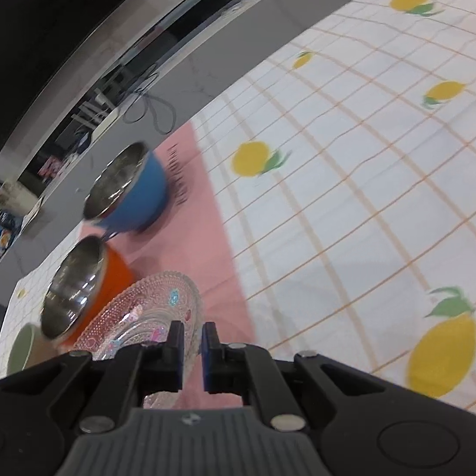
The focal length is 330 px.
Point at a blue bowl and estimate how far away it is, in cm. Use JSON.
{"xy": [129, 194], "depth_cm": 35.2}
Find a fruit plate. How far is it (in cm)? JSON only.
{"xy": [141, 314], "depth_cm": 19.6}
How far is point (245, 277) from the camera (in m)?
0.260
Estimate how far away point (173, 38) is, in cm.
137.0
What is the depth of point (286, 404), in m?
0.063
